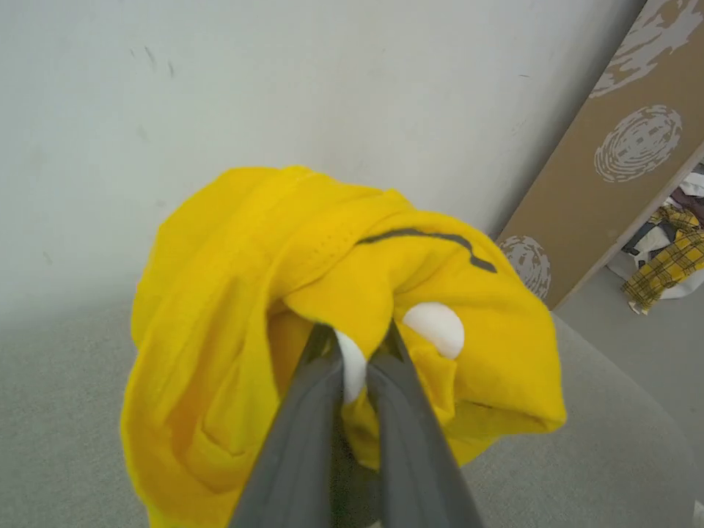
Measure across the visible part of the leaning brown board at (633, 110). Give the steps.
Actual span ≈ 26.0 cm
Edge pixels: (598, 81), (696, 162)
Apparent span = √((696 - 598)² + (162 - 81)²) = 127 px
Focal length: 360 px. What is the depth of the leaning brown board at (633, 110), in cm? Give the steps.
Depth = focal length · actual span / apparent span = 360 · 26.0 / 127 = 73.7 cm
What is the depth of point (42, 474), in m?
0.218
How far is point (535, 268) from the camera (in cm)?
99.5
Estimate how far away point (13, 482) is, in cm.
21.0
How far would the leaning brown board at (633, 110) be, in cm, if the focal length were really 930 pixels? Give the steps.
Depth = focal length · actual span / apparent span = 930 · 26.0 / 127 = 190.4 cm
